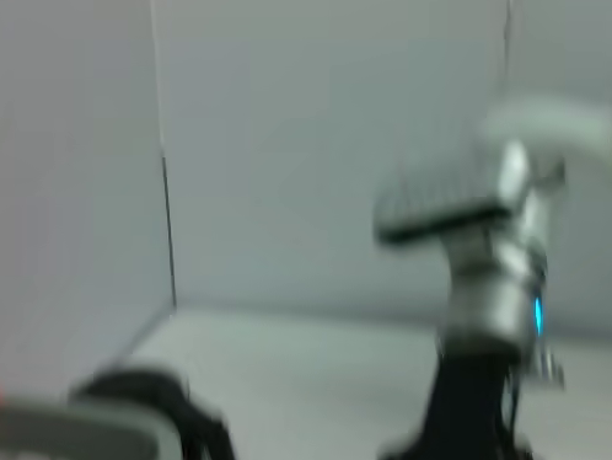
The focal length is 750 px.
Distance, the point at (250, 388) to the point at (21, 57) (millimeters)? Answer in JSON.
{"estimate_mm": 362}

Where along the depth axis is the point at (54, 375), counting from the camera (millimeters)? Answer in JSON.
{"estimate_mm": 716}

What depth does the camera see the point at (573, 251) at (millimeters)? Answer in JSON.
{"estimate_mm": 764}

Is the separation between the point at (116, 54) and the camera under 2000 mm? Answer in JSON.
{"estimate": true}

